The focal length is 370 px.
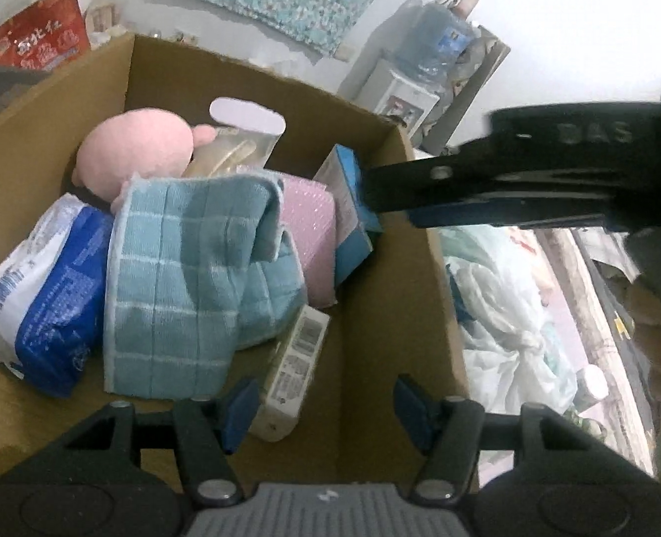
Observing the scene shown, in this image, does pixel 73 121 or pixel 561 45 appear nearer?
pixel 73 121

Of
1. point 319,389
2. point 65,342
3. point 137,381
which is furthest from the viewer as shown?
point 319,389

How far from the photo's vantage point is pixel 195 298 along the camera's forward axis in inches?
8.43

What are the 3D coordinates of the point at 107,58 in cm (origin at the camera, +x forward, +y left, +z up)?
(23.2, 18.5, 18.0)

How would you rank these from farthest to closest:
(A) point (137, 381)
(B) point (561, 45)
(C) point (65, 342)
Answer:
(B) point (561, 45) > (A) point (137, 381) > (C) point (65, 342)

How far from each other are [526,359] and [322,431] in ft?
0.53

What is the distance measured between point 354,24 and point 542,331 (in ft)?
5.38

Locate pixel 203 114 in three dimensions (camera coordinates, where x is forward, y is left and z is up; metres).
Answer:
(0.331, 0.125, 0.155)

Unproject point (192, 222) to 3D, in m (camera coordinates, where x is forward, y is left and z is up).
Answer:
(0.218, 0.085, 0.029)

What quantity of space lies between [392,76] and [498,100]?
26.09 inches

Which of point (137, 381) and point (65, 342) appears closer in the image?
point (65, 342)

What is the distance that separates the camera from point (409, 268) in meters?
0.24

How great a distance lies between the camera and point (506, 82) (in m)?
1.61

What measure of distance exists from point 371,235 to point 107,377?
217mm

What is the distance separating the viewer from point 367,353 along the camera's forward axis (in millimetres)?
250

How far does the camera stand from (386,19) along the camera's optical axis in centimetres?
142.9

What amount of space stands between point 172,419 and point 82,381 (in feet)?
0.51

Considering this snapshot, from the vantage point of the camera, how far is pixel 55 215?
198 mm

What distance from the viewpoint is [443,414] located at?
0.10 m

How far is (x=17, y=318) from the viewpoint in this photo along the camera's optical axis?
0.14m

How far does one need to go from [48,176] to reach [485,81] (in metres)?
1.85

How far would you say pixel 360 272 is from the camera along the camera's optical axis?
0.978 feet

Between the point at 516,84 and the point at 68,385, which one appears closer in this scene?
the point at 68,385
